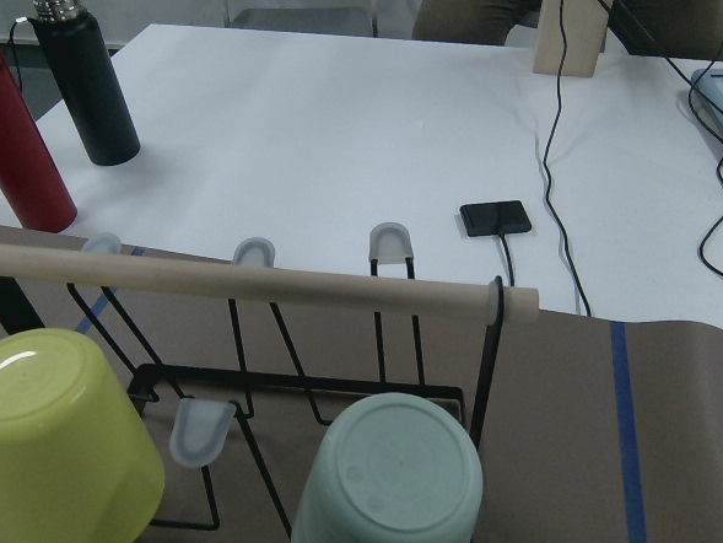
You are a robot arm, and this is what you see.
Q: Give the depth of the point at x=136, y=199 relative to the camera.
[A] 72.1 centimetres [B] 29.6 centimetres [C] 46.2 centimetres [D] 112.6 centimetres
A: A
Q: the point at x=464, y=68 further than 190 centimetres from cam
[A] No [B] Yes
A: A
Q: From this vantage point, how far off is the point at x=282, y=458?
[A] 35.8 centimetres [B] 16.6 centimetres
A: A
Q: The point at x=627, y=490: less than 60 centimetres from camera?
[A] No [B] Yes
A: B
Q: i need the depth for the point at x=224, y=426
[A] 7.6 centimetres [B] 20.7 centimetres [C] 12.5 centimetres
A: B
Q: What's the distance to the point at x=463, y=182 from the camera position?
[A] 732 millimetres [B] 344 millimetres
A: A
